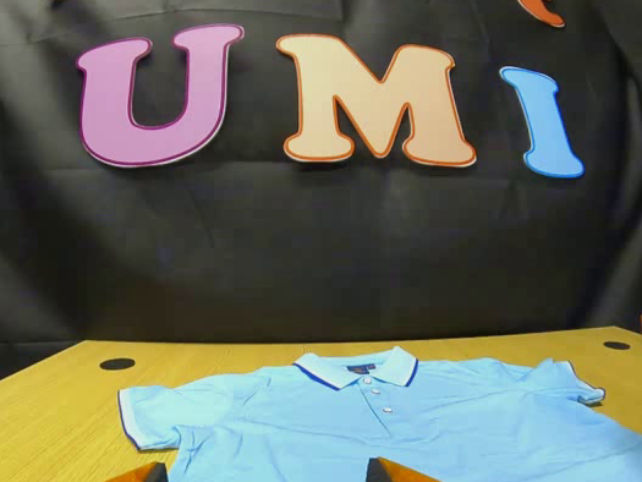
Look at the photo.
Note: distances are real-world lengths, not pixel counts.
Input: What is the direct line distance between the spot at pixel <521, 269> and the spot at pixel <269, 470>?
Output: 24.1 in
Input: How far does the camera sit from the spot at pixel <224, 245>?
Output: 24.3 in
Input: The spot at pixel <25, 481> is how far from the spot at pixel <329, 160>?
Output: 24.4 in
